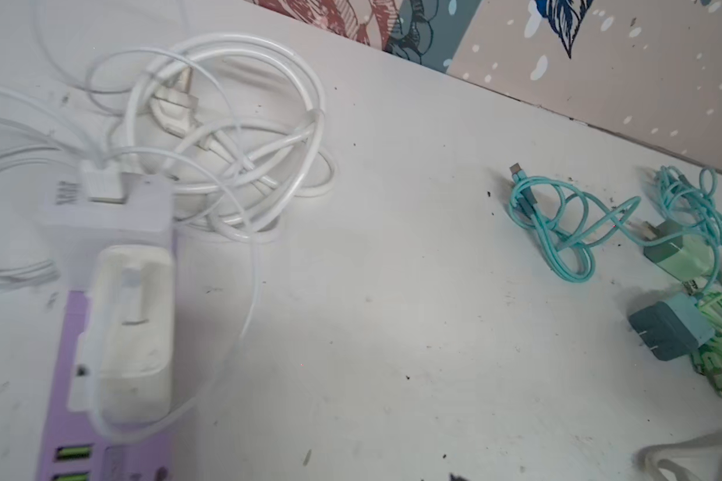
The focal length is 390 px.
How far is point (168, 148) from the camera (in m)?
0.293
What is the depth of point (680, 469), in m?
0.272
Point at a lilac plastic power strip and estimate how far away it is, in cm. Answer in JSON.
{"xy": [112, 475], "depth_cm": 15.7}
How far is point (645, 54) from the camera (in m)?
0.488
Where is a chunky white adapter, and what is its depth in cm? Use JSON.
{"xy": [134, 324], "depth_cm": 13.2}
